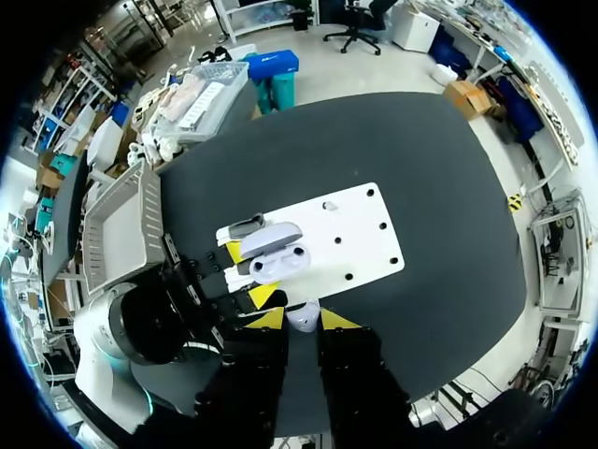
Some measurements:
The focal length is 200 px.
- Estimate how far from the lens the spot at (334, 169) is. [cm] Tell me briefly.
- Roughly 34.3 cm.
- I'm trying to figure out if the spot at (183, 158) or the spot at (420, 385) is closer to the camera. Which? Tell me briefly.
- I'd say the spot at (420, 385).
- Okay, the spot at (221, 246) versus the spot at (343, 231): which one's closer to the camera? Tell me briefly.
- The spot at (221, 246).
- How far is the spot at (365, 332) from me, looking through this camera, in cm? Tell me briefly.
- It's 8.2 cm away.
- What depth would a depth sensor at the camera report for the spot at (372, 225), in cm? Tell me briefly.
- About 31.3 cm.
